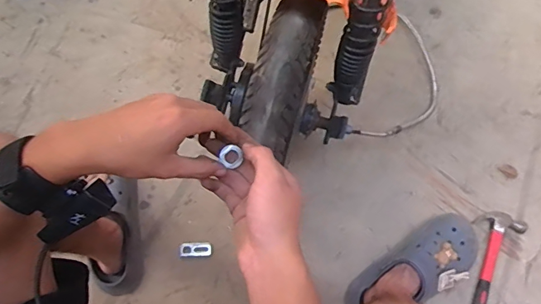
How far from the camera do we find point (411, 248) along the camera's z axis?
30.91 inches

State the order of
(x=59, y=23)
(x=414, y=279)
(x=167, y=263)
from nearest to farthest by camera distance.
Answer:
(x=414, y=279) → (x=167, y=263) → (x=59, y=23)

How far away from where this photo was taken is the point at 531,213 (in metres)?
0.879

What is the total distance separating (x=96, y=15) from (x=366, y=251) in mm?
737

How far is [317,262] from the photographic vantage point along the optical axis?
83.5 centimetres

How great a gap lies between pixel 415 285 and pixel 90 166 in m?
0.584

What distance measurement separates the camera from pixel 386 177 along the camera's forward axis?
894mm

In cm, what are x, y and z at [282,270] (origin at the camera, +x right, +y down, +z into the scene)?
(1.0, 10.0, 36.8)

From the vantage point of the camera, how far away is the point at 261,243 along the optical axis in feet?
1.226

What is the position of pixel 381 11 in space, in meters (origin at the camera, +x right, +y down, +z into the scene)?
(0.139, -0.176, 0.549)

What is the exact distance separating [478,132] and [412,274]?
35.9 centimetres

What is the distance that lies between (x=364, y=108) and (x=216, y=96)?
15.21 inches

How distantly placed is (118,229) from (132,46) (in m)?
0.403

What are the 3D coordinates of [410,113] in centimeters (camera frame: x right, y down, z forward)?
(29.7, -8.2, 92.9)

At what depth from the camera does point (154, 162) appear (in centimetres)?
38.1

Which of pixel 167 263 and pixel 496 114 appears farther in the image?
pixel 496 114

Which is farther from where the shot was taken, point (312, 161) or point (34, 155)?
point (312, 161)

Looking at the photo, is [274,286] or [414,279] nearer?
[274,286]

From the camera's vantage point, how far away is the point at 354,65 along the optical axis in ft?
2.011

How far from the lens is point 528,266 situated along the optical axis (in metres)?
0.844

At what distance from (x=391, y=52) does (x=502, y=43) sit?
0.251 metres

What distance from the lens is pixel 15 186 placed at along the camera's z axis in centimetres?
35.0

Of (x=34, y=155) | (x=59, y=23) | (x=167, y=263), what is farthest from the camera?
(x=59, y=23)
